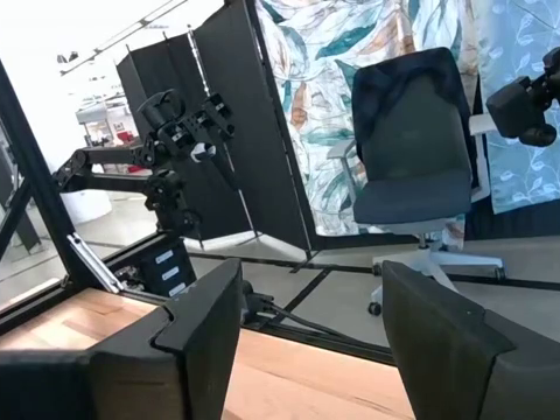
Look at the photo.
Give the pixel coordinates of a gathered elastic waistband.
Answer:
This photo doesn't show any gathered elastic waistband.
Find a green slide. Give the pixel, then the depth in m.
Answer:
The camera can't see the green slide from here.
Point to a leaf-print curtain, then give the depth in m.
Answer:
[309, 53], 2.0 m
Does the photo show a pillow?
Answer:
no
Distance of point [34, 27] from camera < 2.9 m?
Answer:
no
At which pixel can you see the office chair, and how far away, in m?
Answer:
[410, 139], 1.6 m
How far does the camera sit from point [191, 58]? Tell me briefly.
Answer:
Estimated at 2.8 m.
